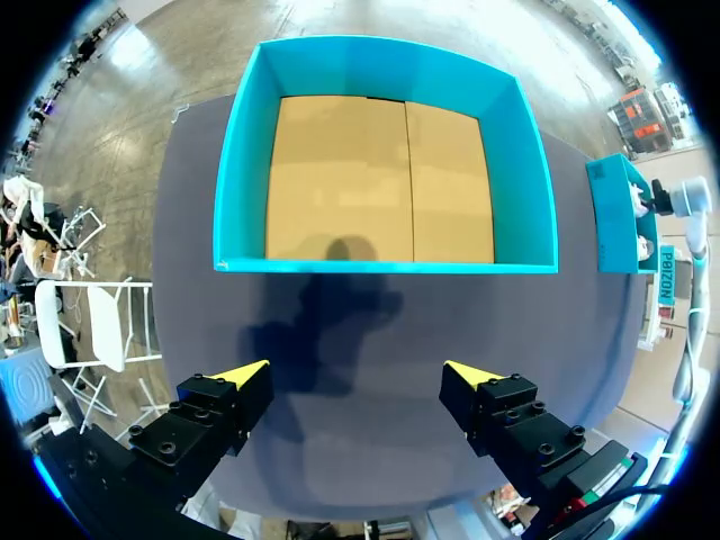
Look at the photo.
How much further from the camera does the tabletop at pixel (372, 326) appear to be than the empty box at pixel (381, 268)?
A) 14 cm B) 8 cm C) 28 cm
=> A
If you measured straight from the tabletop at pixel (372, 326) to the point at (272, 83) with a ruler, what would you get?
A) 27 cm B) 40 cm
=> B
Work out whether the point at (257, 307) or the point at (225, 176) is the more distant one.
A) the point at (225, 176) B) the point at (257, 307)
=> B
Tell me how far it is between the empty box at pixel (381, 268) and the point at (387, 296).
A) 15 cm B) 28 cm C) 52 cm D) 8 cm
=> A
Is the camera more than 80 cm away from the point at (330, 387)?
A) No B) Yes
=> A
Estimate how far the point at (330, 387) lies from the point at (371, 383) in the physical scene.
A) 4 cm B) 2 cm C) 7 cm
=> C
Quick one: depth of the point at (224, 132)?
A) 31 cm B) 15 cm
=> A
Less than 20 cm from the camera: is that where the point at (371, 383) is?
A) Yes B) No
=> B
